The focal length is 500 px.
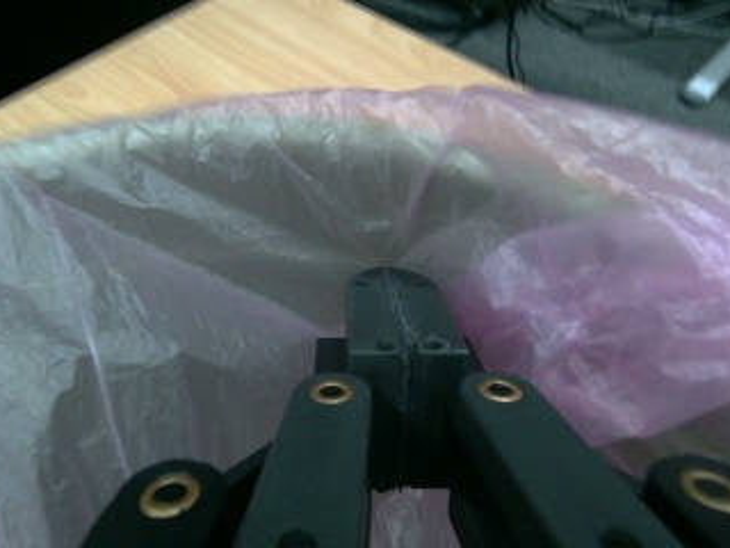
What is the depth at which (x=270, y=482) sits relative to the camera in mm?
53

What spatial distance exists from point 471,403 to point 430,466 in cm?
1.9

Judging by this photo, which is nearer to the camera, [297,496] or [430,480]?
[297,496]

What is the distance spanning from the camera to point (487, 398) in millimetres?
69

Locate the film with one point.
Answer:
[400,245]

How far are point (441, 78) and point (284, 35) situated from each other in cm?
14.9

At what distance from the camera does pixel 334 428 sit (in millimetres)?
62

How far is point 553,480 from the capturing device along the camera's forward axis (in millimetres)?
54

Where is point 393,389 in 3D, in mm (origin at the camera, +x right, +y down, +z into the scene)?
(5, 19, 80)

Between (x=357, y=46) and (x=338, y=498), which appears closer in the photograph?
(x=338, y=498)

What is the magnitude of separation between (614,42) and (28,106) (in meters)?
1.691

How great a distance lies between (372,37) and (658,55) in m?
1.480

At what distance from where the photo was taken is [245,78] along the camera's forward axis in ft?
1.341

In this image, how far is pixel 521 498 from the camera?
5.3cm

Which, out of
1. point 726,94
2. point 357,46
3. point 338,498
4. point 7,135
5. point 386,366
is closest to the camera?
point 338,498

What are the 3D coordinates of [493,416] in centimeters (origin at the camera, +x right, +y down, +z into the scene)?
(1.7, 1.9, 6.5)

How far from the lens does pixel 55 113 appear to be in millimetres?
383

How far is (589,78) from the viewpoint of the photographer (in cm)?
147.3
